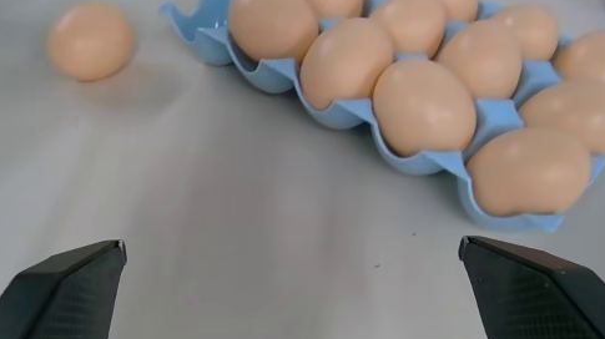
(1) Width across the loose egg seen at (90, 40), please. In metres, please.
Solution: Roughly 0.048 metres.
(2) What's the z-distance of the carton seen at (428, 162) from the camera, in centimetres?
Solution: It's roughly 21.7 centimetres from the lens.
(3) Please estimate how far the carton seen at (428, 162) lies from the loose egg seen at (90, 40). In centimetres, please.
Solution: I'd say 18.7 centimetres.
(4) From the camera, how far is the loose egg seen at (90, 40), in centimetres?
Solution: Around 26.3 centimetres.
